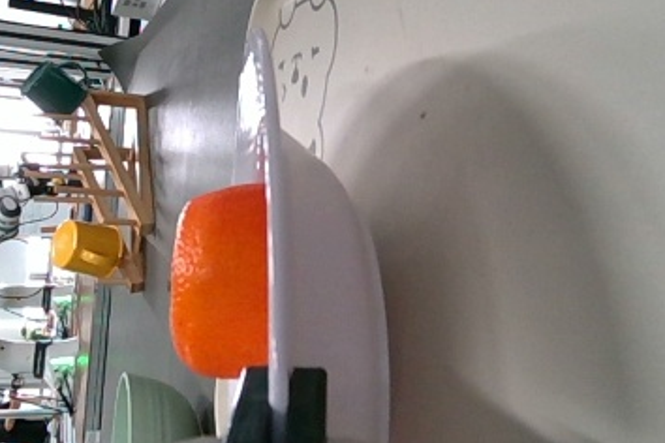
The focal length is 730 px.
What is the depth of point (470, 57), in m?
0.211
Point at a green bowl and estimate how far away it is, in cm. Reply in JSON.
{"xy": [154, 415], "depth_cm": 49.7}
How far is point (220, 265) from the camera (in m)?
0.210
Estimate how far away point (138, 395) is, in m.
0.508
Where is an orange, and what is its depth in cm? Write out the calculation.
Pixel: (218, 269)
Opposite edges: (219, 190), (219, 376)
Size in the image = 376 - 190 = 186 px
True size: about 5.6 cm
Distance from the camera = focal length * true size / size in the image = 730 * 5.6 / 186 = 22.0 cm
